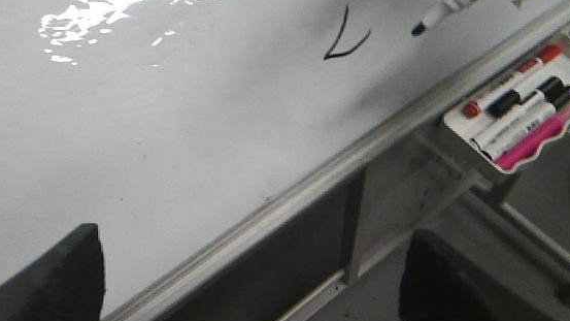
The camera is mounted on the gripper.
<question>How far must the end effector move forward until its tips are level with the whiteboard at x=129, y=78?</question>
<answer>6.4 inches</answer>
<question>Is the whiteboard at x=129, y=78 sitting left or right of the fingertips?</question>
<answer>left</answer>
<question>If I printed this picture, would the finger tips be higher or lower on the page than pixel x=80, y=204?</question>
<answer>lower</answer>
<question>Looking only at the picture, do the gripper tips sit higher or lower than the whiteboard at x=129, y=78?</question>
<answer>lower</answer>
